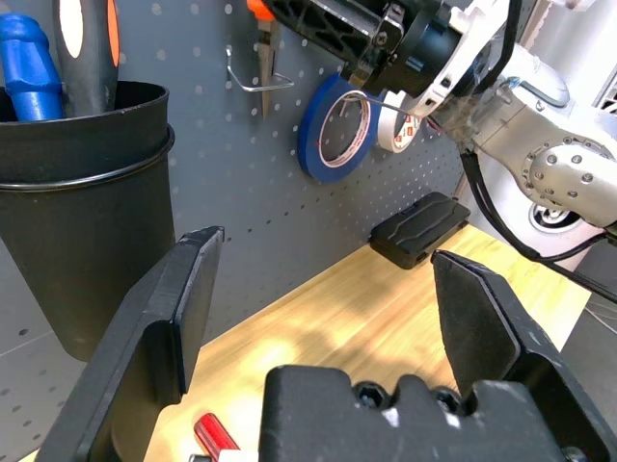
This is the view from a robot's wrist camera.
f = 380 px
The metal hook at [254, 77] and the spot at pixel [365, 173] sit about 0.221 m from each other.
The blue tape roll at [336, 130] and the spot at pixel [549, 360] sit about 0.340 m from each other.
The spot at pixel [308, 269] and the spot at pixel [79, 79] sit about 0.351 m from each other.
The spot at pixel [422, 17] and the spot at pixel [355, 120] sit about 0.200 m from each other.
